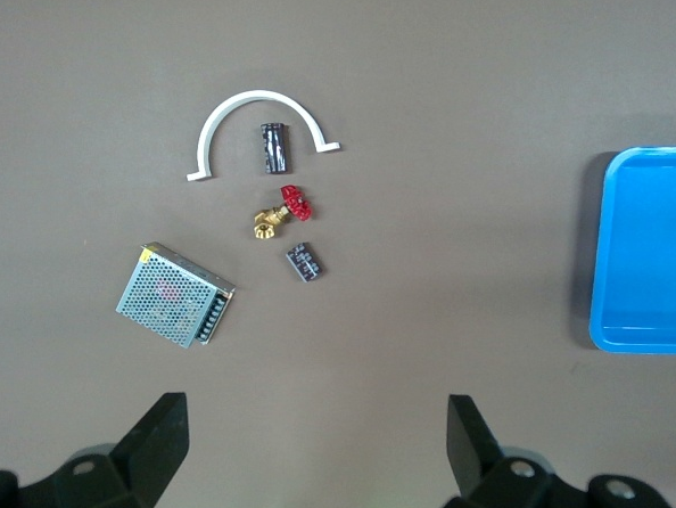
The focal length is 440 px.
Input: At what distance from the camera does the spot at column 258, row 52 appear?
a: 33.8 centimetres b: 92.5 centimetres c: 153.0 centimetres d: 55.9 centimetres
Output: d: 55.9 centimetres
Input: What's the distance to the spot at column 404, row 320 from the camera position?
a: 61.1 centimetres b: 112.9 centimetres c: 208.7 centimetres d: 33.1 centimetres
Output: a: 61.1 centimetres
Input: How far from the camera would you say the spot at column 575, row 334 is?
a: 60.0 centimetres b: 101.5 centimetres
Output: a: 60.0 centimetres
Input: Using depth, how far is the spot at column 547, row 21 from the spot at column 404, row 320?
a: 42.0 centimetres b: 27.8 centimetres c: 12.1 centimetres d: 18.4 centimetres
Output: a: 42.0 centimetres
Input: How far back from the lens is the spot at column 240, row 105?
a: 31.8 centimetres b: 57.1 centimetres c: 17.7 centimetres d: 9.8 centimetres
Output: b: 57.1 centimetres
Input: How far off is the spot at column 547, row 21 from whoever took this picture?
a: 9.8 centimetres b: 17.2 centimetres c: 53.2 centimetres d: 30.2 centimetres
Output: c: 53.2 centimetres
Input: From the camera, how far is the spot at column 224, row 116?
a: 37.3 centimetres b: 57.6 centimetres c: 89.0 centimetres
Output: b: 57.6 centimetres
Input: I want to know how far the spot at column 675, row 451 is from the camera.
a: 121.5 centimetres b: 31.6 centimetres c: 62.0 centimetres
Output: c: 62.0 centimetres
